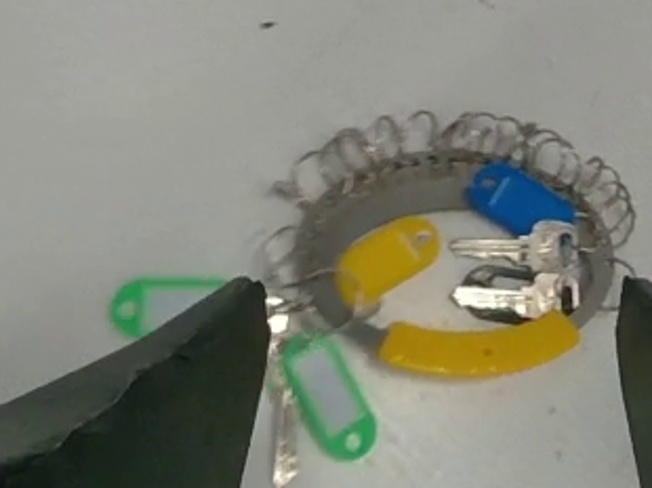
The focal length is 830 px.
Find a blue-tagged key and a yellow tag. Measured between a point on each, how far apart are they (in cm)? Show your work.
Blue-tagged key: pixel (512, 196), depth ≈ 33.4 cm
Yellow tag: pixel (398, 249), depth ≈ 31.2 cm
Difference in the image plane ≈ 4.9 cm
Depth difference = 33.4 - 31.2 = 2.2 cm
Total distance = √(difference in the image plane² + depth difference²) = √(4.9² + 2.2²) = 5.4 cm
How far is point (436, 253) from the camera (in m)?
0.320
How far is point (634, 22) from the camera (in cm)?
40.3
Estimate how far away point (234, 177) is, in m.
0.313
